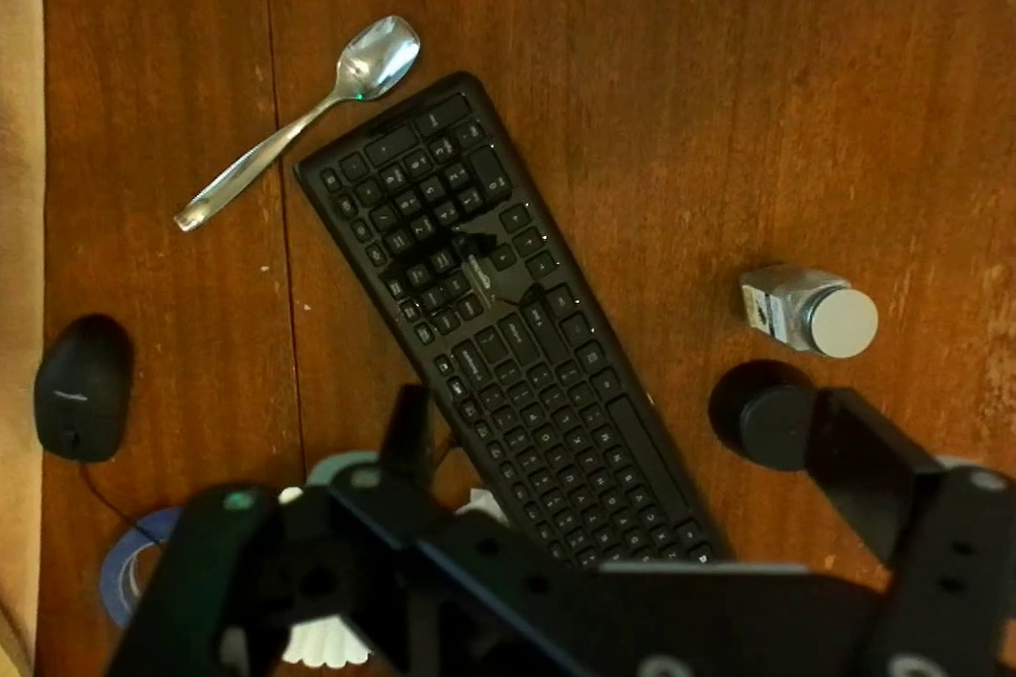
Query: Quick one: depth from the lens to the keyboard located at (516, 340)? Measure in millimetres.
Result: The depth is 496 millimetres.
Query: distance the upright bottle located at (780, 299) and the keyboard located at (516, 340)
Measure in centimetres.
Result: Close to 17.5 centimetres.
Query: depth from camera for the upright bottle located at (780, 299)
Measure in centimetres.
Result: 44.8 centimetres or so.
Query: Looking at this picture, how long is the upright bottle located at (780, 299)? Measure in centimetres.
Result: Best guess, 9.3 centimetres.
